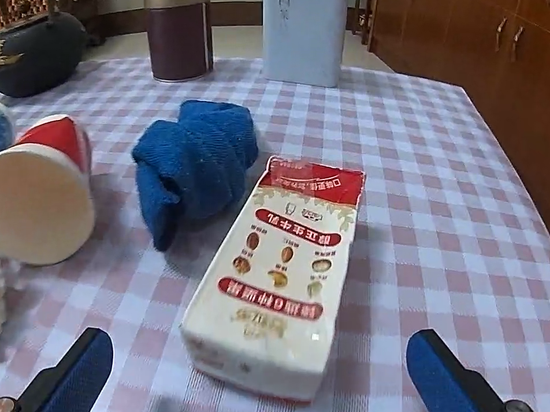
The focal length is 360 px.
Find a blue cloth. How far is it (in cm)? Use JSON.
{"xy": [192, 163], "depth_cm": 16.0}
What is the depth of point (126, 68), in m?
0.391
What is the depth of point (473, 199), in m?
0.215
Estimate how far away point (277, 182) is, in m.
0.168
